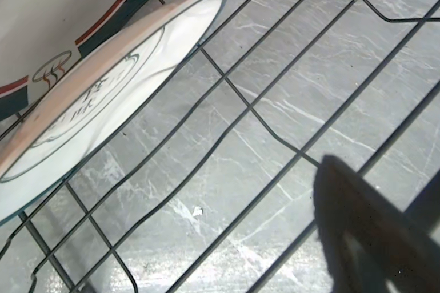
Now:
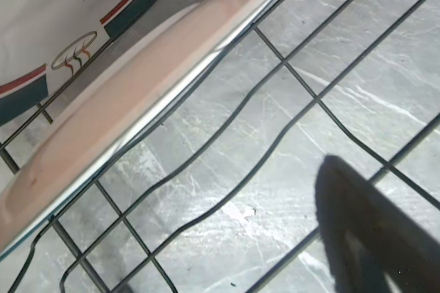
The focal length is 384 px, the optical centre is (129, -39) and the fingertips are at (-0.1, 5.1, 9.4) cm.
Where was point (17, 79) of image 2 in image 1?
[6, 85]
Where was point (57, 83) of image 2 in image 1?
[35, 94]
